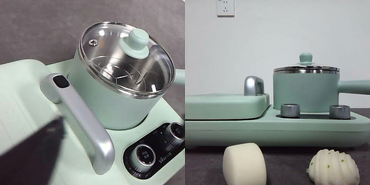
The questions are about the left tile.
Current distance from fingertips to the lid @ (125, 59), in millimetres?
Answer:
257 millimetres.
